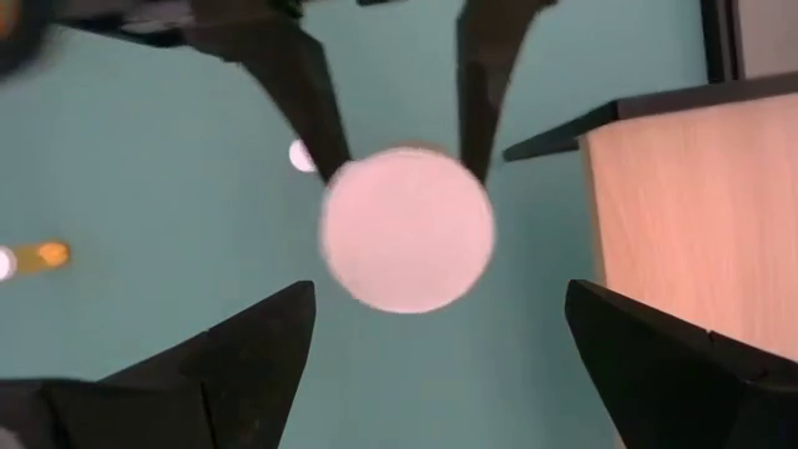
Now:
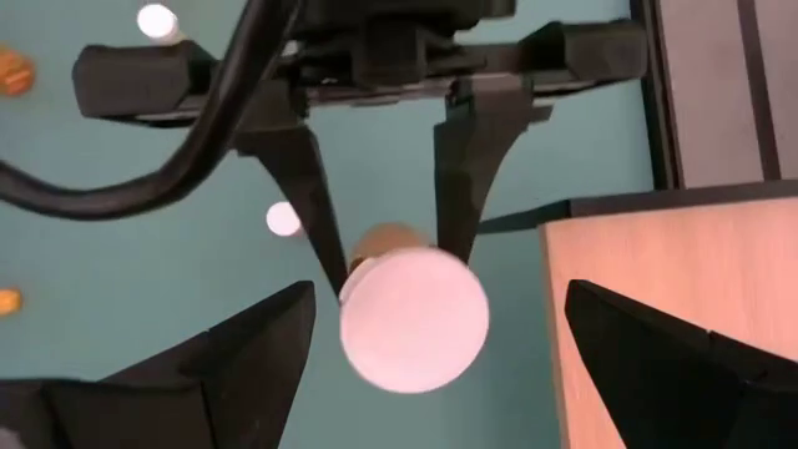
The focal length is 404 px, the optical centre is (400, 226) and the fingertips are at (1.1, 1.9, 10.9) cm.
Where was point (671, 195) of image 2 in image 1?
[732, 87]
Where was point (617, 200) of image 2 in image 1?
[671, 96]
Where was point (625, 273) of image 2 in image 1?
[681, 184]
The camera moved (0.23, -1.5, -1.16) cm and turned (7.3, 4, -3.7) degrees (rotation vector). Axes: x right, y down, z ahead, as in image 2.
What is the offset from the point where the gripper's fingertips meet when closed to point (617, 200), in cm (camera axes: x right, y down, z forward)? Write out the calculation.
In image 1: (671, 96)
Lens distortion: small
Without the rotation = (671, 96) rotated by (-7.3, -4, 3.7) degrees = (631, 170)
Disparity in y = 170 - 200 = -30 px
Pixels from centre = 170 - 226 = -56 px
Depth = (focal length * move down - pixels from centre * move ahead) / disparity = (404 * (-1.5) - (-56) * (-1.16)) / (-30) = (-606 - 64.96) / (-30) = -670.96 / (-30) = 22.4 cm
Right of the camera = (x - centre x) * depth / focal length = (617 - 400) * 22.4 / 404 = 12.0 cm
Down from the camera = (y - centre y) * depth / focal length = (200 - 226) * 22.4 / 404 = -1.4 cm
From the fingertips = (right, down, depth) - fingertips = (12.0, -1.4, 22.4) - (1.1, 1.9, 10.9) = (10.9, -3.3, 11.5) cm
Would the fingertips close on that exact spot? no
